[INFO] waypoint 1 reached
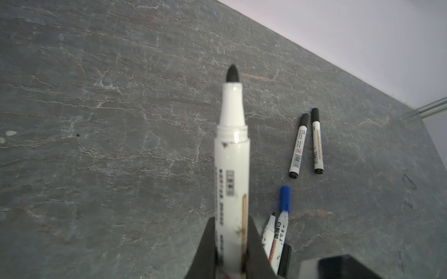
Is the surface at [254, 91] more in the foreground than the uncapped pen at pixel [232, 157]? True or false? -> False
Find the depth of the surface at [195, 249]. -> 7.1 inches
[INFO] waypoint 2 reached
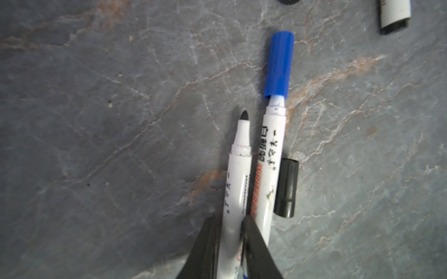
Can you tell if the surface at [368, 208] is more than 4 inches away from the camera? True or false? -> True
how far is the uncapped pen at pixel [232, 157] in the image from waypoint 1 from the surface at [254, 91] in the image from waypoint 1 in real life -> 10.9 inches
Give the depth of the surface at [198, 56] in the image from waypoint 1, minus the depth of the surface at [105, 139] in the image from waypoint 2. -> 8.3 inches
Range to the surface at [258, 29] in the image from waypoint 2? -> 3.8 inches
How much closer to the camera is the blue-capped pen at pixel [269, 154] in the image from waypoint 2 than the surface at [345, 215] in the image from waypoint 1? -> 7.1 inches
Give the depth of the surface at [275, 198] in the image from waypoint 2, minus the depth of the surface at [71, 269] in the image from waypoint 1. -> -1.5 inches
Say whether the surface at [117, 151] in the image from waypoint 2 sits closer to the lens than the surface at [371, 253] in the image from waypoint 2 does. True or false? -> True
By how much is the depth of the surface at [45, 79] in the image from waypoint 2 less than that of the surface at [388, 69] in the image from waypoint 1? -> 16.4 inches
